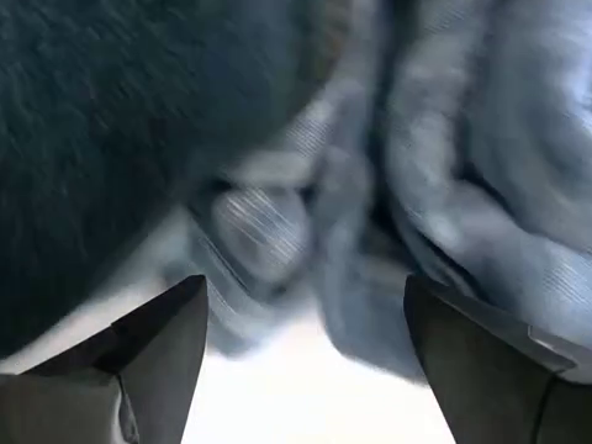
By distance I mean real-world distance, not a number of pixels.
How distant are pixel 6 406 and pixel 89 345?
3.1 centimetres

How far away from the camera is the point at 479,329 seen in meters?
0.076

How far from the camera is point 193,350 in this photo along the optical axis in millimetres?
90

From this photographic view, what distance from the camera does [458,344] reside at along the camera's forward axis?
0.083 m

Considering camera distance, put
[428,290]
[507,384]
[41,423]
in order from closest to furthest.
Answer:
[41,423] < [507,384] < [428,290]

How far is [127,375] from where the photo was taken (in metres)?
0.059

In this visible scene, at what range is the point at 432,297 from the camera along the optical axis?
92mm

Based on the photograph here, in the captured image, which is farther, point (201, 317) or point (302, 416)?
point (302, 416)

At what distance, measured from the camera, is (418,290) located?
0.099m

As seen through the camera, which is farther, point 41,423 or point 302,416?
point 302,416

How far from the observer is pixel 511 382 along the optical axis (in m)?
0.068

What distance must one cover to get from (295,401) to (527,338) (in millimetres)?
124

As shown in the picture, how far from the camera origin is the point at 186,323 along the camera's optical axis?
8.5cm

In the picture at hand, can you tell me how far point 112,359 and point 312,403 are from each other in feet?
0.456

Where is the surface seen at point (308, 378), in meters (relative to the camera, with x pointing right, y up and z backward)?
(0.006, -0.071, -0.181)

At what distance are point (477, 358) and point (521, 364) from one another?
0.012 m

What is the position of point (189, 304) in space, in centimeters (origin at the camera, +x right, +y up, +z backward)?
(-2.3, -1.8, -8.6)

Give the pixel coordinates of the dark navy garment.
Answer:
(33, 160)

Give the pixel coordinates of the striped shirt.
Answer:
[513,185]
